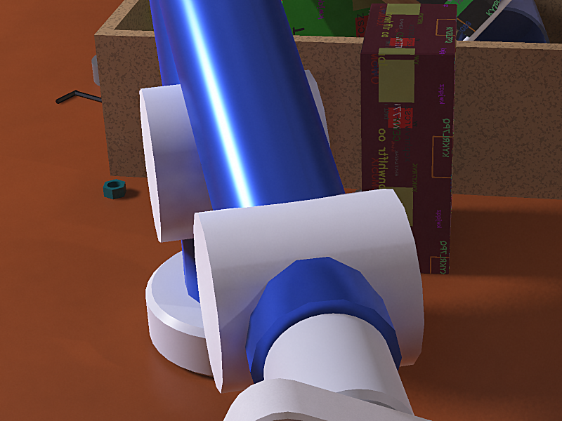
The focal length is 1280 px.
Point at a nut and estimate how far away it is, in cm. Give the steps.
Position in the image: (114, 189)
Opposite edges: (103, 190), (125, 187)
Span in the image = √((125 − 103)² + (190 − 187)²) = 22 px
True span ≈ 1.7 cm
Depth = focal length × true span / span in the image = 1280 × 1.7 / 22 = 98.9 cm
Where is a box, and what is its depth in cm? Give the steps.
Position in the image: (412, 118)
Opposite edges: (361, 136), (453, 139)
Span in the image = √((453 − 361)² + (139 − 136)²) = 92 px
True span ≈ 5.9 cm
Depth = focal length × true span / span in the image = 1280 × 5.9 / 92 = 82.1 cm
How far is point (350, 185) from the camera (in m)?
0.991
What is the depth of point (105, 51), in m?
0.975
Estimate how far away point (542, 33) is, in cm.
109.0
